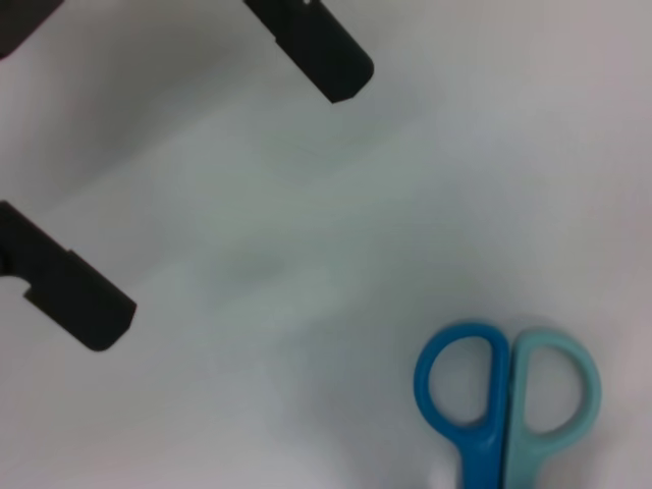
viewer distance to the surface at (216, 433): 0.19 m.
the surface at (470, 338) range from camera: 0.19 m.
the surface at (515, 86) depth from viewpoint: 0.19 m.
